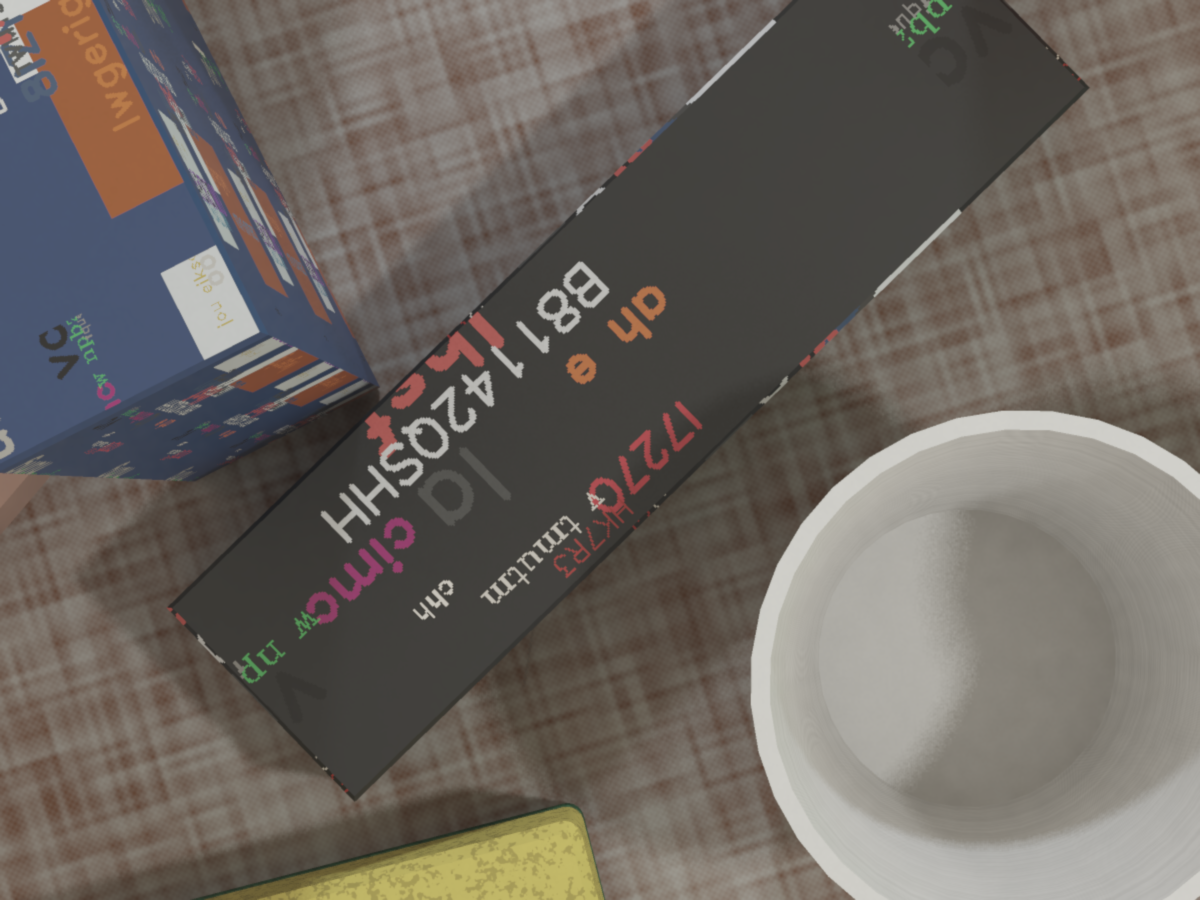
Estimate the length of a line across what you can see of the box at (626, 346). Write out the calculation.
Real size ≈ 4.7 cm
Opposite edges: (534, 251), (722, 444)
Size in the image = √((722 − 534)² + (444 − 251)²) = 269 px
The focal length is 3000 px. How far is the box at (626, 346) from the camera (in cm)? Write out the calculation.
Depth = focal length × real size / size in the image = 3000 × 4.7 / 269 = 52.4 cm
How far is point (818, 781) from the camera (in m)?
0.506
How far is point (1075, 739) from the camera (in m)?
0.557
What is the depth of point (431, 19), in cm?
56.4
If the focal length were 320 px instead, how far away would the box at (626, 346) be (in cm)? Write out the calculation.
Depth = focal length × real size / size in the image = 320 × 4.7 / 269 = 5.6 cm
